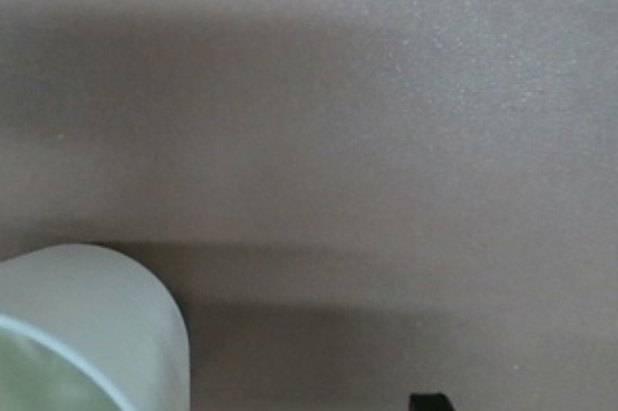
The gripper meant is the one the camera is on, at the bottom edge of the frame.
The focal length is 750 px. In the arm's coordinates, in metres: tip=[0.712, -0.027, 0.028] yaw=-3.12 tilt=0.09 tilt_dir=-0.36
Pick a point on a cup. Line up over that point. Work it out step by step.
Cup: at (62, 342)
Where the gripper would land: (189, 409)
Error right in the picture ~ -0.011 m
Error up in the picture ~ 0.033 m
Picture right, in the arm's axes = (cos(yaw), sin(yaw)) = (cos(-3.12), sin(-3.12)) = (-1.000, -0.022)
Picture up, in the arm's axes = (-sin(yaw), cos(yaw)) = (0.022, -1.000)
Move = error right * picture right + error up * picture up = -0.011 * (-1.000, -0.022) + 0.033 * (0.022, -1.000) = (0.012, -0.033) m
New position = tip + move = (0.712, -0.027) + (0.012, -0.033) = (0.724, -0.060) m
Length of the move = sqrt(0.012**2 + (-0.033)**2) = 0.035 m
Lined up before moving (within 0.02 m)? 0.035 >= 0.02, so no
